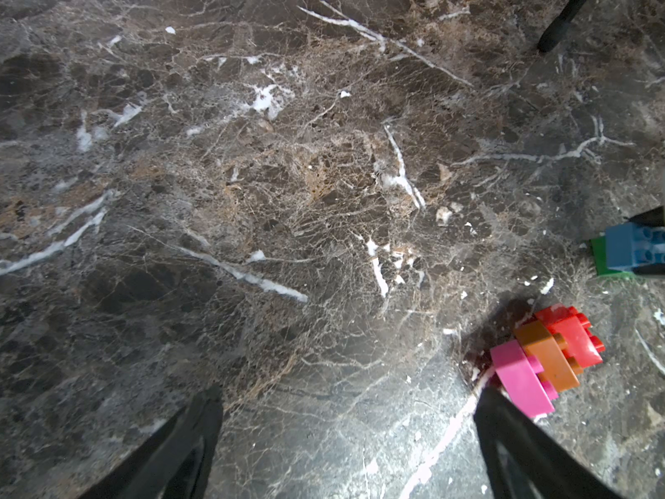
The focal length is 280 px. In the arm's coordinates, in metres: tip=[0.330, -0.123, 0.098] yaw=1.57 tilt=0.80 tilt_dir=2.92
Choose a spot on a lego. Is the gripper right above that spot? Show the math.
Lego: at (517, 368)
Where the gripper would land: (314, 371)
Offset right in the picture ≈ 0.124 m
Offset up in the picture ≈ 0.001 m
Picture right, in the arm's axes = (cos(yaw), sin(yaw)) = (cos(1.57), sin(1.57)) = (0.001, 1.000)
Picture up, in the arm's axes = (-sin(yaw), cos(yaw)) = (-1.000, 0.001)
Move = offset right × picture right + offset up × picture up = 0.124 × (0.001, 1.000) + 0.001 × (-1.000, 0.001) = (-0.001, 0.124) m
Target = tip + move = (0.330, -0.123) + (-0.001, 0.124) = (0.329, 0.001) m
Distance to move = √((-0.001)² + 0.124²) = 0.124 m
Lined up (within 0.02 m)? 0.124 ≥ 0.02, so no
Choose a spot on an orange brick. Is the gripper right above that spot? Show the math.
Orange brick: at (537, 340)
Where the gripper would land: (314, 371)
Offset right in the picture ≈ 0.141 m
Offset up in the picture ≈ 0.016 m
Picture right, in the arm's axes = (cos(yaw), sin(yaw)) = (cos(1.57), sin(1.57)) = (0.001, 1.000)
Picture up, in the arm's axes = (-sin(yaw), cos(yaw)) = (-1.000, 0.001)
Move = offset right × picture right + offset up × picture up = 0.141 × (0.001, 1.000) + 0.016 × (-1.000, 0.001) = (-0.016, 0.141) m
Target = tip + move = (0.330, -0.123) + (-0.016, 0.141) = (0.314, 0.018) m
Distance to move = √((-0.016)² + 0.141²) = 0.142 m
Lined up (within 0.02 m)? 0.142 ≥ 0.02, so no
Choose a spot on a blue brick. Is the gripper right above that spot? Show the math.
Blue brick: at (636, 245)
Where the gripper would land: (314, 371)
Offset right in the picture ≈ 0.234 m
Offset up in the picture ≈ 0.078 m
Picture right, in the arm's axes = (cos(yaw), sin(yaw)) = (cos(1.57), sin(1.57)) = (0.001, 1.000)
Picture up, in the arm's axes = (-sin(yaw), cos(yaw)) = (-1.000, 0.001)
Move = offset right × picture right + offset up × picture up = 0.234 × (0.001, 1.000) + 0.078 × (-1.000, 0.001) = (-0.078, 0.234) m
Target = tip + move = (0.330, -0.123) + (-0.078, 0.234) = (0.252, 0.111) m
Distance to move = √((-0.078)² + 0.234²) = 0.247 m
Lined up (within 0.02 m)? 0.247 ≥ 0.02, so no
